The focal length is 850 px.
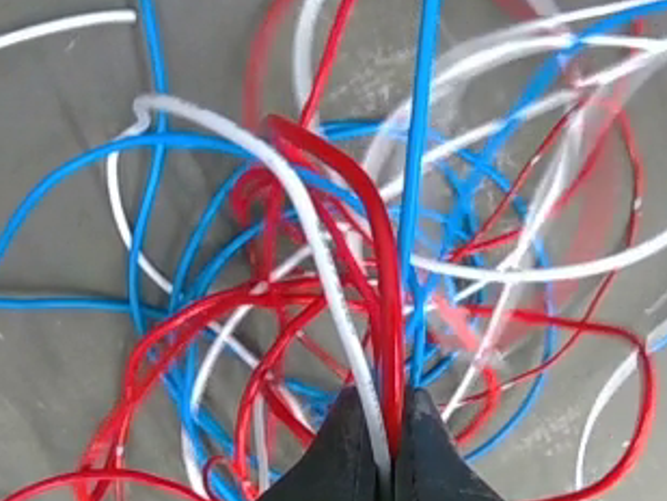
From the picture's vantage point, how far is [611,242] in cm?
22.8

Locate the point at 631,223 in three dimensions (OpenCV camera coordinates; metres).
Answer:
(0.082, -0.007, 0.229)

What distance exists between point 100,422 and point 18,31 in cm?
8.8

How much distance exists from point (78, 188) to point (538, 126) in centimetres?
11.1

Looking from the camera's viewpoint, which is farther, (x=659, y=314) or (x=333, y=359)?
(x=659, y=314)

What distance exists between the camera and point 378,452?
4.32 inches

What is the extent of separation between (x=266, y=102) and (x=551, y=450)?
0.13 meters

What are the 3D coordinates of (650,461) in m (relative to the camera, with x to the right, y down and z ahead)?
(0.100, 0.066, 0.257)

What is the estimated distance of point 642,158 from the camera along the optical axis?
224 millimetres

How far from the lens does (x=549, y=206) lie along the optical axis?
0.22 m

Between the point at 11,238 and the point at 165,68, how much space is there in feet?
0.16

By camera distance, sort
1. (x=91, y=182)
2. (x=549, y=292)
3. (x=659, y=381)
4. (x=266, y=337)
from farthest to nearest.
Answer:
1. (x=659, y=381)
2. (x=549, y=292)
3. (x=266, y=337)
4. (x=91, y=182)

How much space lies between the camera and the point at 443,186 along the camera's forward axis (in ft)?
0.68

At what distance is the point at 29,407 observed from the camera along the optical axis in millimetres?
193

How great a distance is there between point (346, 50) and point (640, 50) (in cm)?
7.9

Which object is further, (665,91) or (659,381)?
(659,381)

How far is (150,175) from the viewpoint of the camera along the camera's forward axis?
0.19m

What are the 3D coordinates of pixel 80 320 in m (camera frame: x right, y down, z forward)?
(-0.056, 0.016, 0.191)

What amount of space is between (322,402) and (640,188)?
103mm

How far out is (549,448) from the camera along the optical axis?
9.55 inches

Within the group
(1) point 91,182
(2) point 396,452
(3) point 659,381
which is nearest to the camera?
(2) point 396,452

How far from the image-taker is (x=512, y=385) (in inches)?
9.14

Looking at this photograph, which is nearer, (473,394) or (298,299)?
(298,299)
